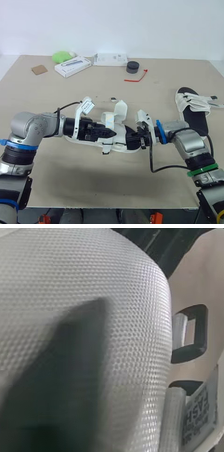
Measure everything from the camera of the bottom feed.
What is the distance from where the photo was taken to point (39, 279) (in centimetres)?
11.0

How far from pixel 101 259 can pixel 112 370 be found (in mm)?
40

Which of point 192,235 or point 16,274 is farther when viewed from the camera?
point 192,235

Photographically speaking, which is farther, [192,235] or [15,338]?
[192,235]

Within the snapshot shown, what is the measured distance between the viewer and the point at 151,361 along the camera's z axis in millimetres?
111

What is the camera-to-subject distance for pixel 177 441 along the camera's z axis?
0.120 m

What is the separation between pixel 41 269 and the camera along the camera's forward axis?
0.111 m

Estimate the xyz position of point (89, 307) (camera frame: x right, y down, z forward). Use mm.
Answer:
(-6, -10, 108)

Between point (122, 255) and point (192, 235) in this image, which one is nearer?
point (122, 255)

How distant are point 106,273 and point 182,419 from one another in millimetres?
54

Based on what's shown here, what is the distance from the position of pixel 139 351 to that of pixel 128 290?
0.020m

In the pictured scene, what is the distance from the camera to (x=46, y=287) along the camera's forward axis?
0.109 metres

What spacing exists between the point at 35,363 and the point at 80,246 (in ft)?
0.161

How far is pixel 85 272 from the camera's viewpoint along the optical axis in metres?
0.116

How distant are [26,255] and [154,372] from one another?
5.2cm

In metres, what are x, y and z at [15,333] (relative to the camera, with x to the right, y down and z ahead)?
(-0.025, -0.002, 0.099)

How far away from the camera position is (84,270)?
11.6 centimetres

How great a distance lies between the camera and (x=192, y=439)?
0.111 meters

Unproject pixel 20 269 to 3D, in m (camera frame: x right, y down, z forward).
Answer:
(-0.026, -0.021, 0.109)

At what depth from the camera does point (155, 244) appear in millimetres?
164
